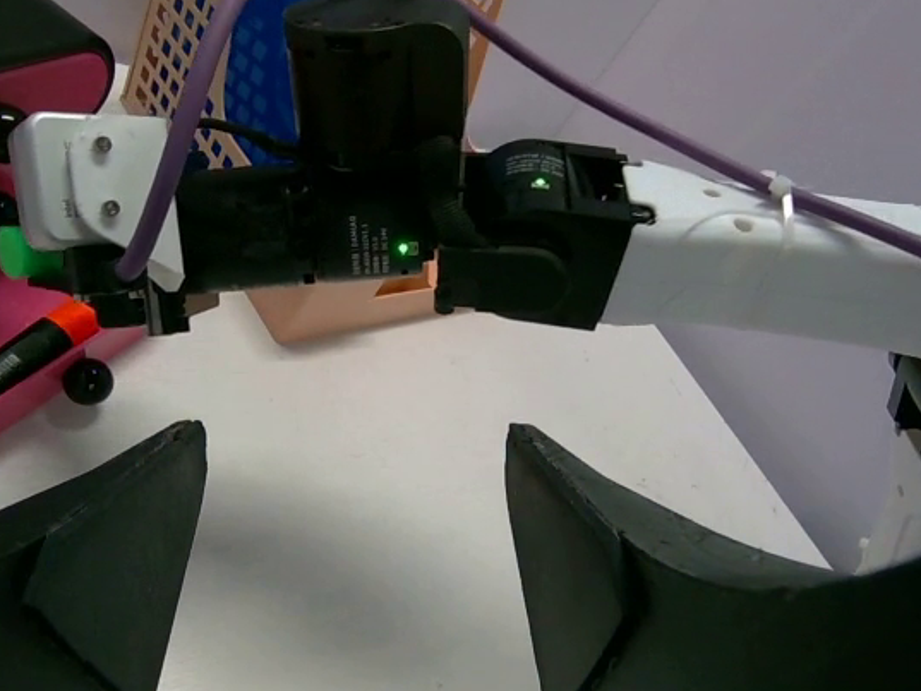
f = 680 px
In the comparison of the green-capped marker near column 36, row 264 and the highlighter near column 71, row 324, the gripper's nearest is the green-capped marker.
